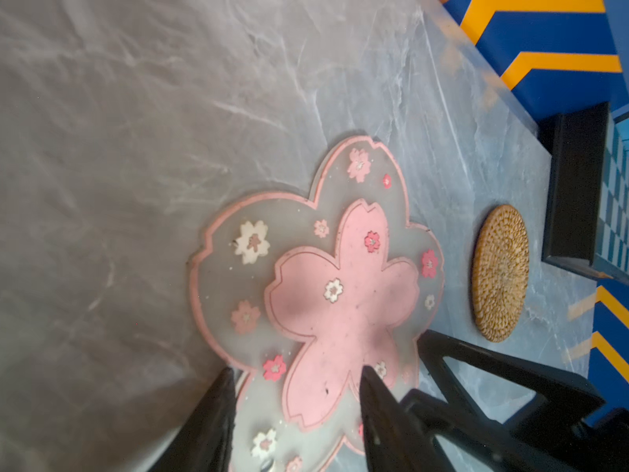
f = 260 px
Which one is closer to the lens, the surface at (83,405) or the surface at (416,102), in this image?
surface at (83,405)
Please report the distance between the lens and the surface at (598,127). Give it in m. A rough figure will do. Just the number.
0.29
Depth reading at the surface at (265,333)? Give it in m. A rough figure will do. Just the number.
0.10
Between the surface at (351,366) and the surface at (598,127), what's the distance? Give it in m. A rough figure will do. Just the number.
0.36
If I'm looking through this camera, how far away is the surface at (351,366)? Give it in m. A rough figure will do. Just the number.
0.13
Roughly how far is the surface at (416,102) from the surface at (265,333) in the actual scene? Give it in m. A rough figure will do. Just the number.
0.14
